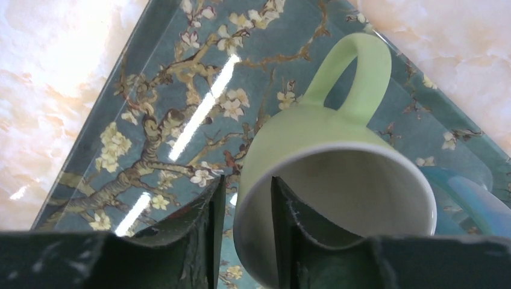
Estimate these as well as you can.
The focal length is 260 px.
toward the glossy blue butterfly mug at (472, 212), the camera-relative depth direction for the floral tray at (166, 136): closer
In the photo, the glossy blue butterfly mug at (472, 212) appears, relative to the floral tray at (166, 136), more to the right.
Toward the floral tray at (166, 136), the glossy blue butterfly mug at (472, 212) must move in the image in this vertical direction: up.
